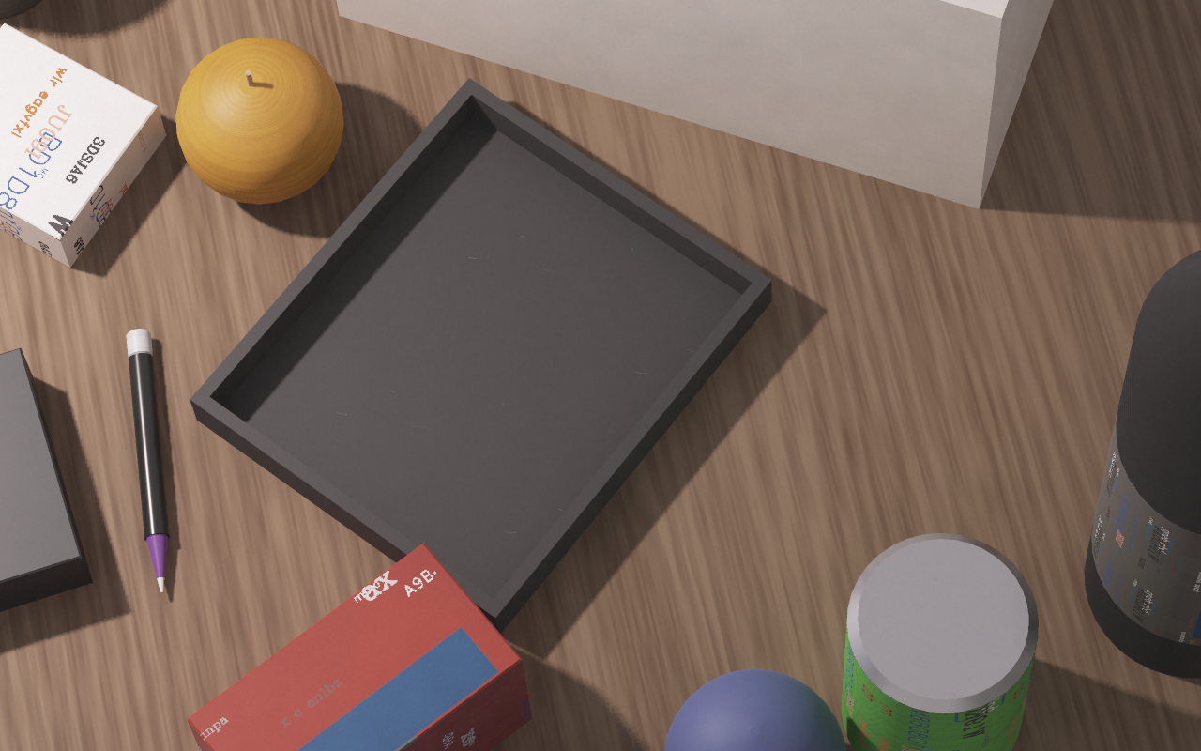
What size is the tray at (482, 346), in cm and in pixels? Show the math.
True size ≈ 19.4 cm
Edges: (340, 522), (619, 179)
Size in pixels = sqrt((619 - 340)^2 + (522 - 179)^2) = 442 px
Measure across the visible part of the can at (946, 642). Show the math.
True size ≈ 7.3 cm
Edges: (845, 642), (1036, 642)
Size in pixels = 1036 - 845 = 191 px
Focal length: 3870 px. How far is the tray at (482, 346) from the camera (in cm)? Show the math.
Distance from the camera = focal length * true size / size in pixels = 3870 * 19.4 / 442 = 169.9 cm
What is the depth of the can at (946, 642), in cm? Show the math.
Distance from the camera = focal length * true size / size in pixels = 3870 * 7.3 / 191 = 147.9 cm
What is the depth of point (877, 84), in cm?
161.7
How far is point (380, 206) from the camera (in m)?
1.680
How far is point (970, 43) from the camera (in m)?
1.559
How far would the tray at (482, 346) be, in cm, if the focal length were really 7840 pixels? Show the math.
Distance from the camera = focal length * true size / size in pixels = 7840 * 19.4 / 442 = 344.1 cm
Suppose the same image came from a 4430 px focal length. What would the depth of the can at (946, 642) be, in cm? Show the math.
Distance from the camera = focal length * true size / size in pixels = 4430 * 7.3 / 191 = 169.3 cm
